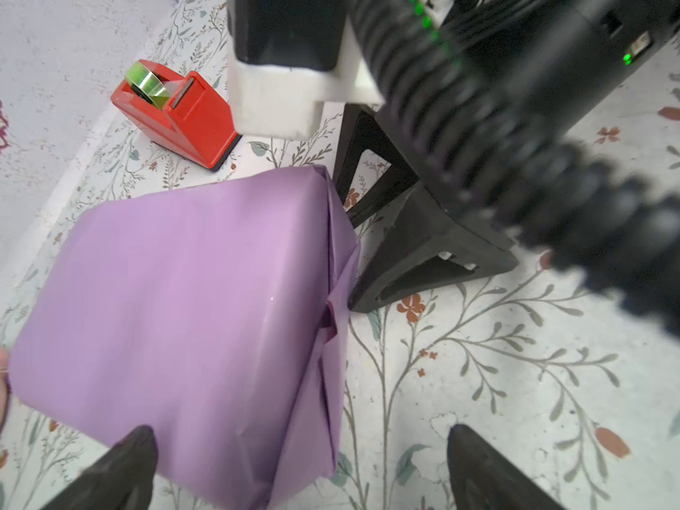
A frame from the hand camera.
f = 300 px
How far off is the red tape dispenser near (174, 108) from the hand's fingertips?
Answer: 274 mm
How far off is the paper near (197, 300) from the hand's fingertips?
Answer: 76 mm
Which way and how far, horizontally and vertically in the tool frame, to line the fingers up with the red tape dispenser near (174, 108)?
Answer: left by 110 mm; up by 86 mm
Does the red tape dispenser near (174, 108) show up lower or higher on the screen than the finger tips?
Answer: higher
